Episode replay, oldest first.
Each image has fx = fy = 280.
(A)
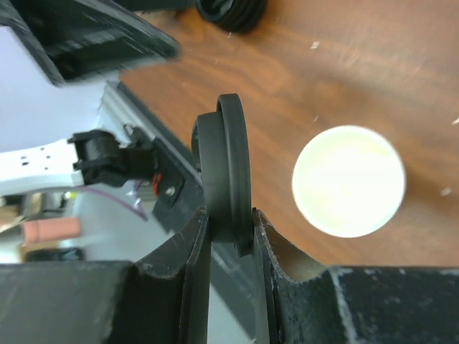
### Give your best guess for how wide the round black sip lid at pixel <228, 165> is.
0.021 metres

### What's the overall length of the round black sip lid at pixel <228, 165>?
0.061 metres

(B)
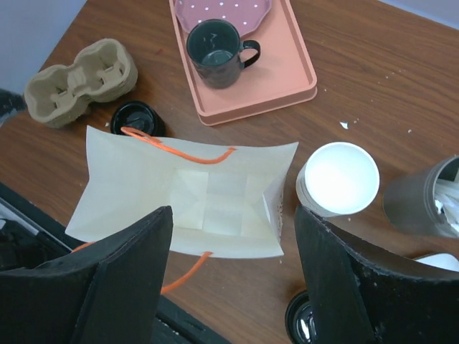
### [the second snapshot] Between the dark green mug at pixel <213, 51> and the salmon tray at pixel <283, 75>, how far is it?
0.138 metres

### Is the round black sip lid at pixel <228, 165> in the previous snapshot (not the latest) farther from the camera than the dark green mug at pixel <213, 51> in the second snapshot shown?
nope

